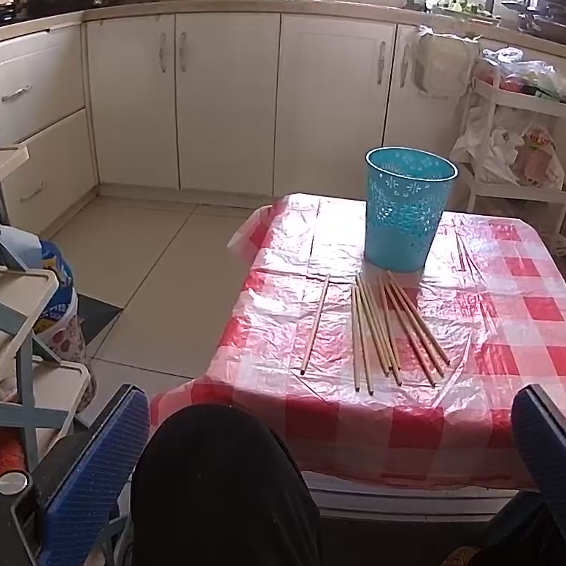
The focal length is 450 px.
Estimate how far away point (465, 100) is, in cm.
132.5
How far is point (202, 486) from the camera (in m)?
0.27
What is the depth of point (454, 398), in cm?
47.4
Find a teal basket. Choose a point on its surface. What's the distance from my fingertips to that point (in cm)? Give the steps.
Where the fingertips would meet: at (326, 379), depth ≈ 13.1 cm
Teal basket: at (410, 184), depth ≈ 59.9 cm
Ahead = object depth - fingertip depth = 59.9 - 13.1 = 46.8 cm
Right of the fingertips ≈ 11.3 cm
Down from the fingertips ≈ -14.1 cm
Total distance = √(ahead² + right² + down²) = √(46.8² + 11.3² + (-14.1)²) = 50.2 cm
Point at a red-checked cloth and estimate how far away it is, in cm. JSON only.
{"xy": [491, 293], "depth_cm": 65.8}
